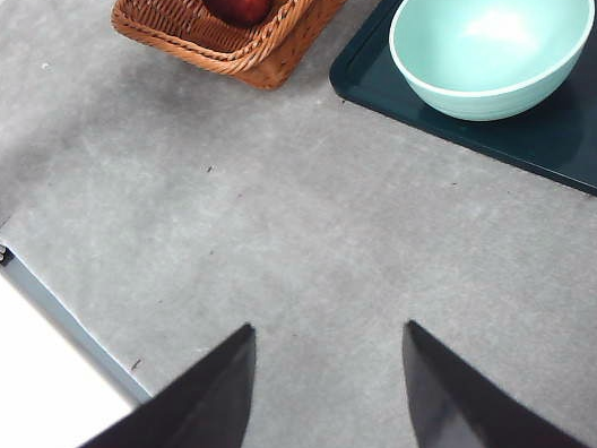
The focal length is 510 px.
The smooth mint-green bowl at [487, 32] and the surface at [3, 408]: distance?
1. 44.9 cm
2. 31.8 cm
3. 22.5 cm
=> 1
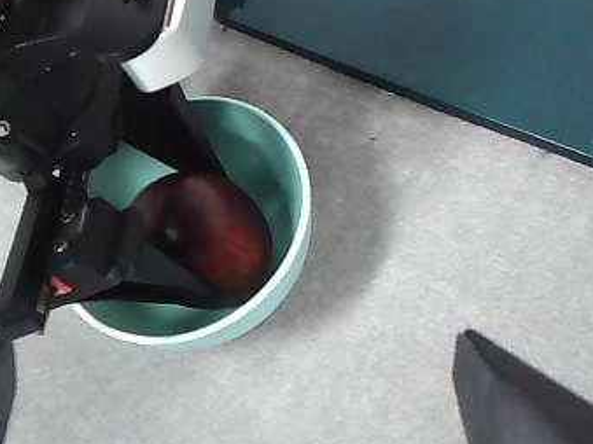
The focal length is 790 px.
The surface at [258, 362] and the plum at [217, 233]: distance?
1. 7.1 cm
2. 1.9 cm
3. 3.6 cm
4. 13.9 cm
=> 1
